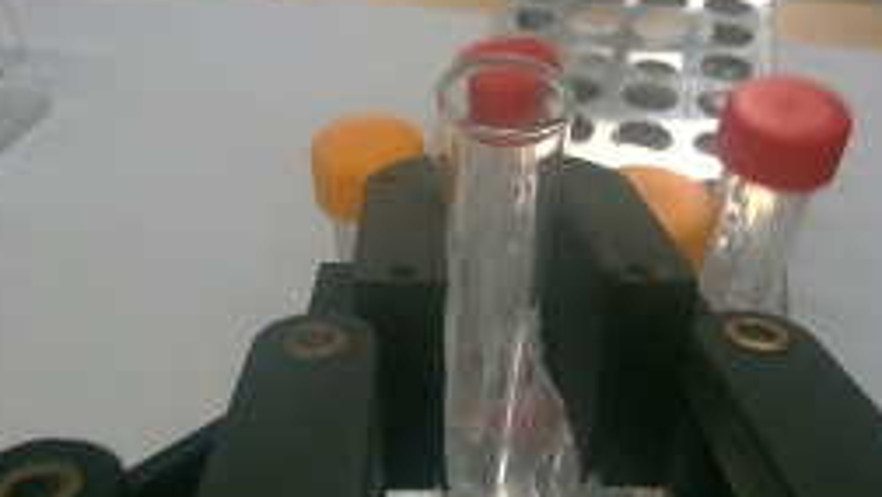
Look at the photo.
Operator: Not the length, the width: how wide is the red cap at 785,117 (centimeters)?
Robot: 2.0 centimetres
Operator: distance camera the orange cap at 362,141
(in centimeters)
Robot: 13.8 centimetres
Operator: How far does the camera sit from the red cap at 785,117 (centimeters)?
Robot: 12.9 centimetres
